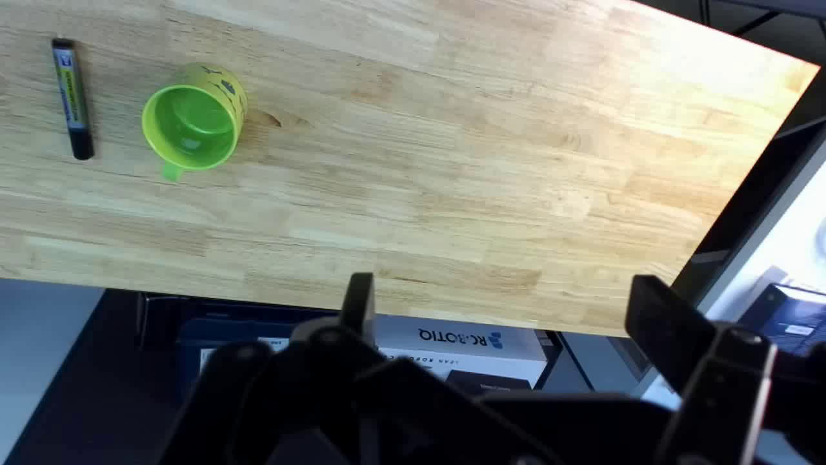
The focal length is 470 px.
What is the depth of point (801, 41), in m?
1.486
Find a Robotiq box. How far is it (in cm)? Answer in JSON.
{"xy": [458, 339], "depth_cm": 110.0}
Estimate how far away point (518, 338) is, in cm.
116.0
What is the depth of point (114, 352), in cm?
122.3
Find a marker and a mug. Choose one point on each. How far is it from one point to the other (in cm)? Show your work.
Marker: pixel (71, 98), depth: about 50.0 cm
Mug: pixel (193, 130), depth: about 53.5 cm
Difference across the image: about 11.5 cm
Depth difference = 53.5 - 50.0 = 3.5 cm
Straight-line distance = sqrt(difference across the image^2 + depth difference^2) = sqrt(11.5^2 + 3.5^2) = 12.0 cm
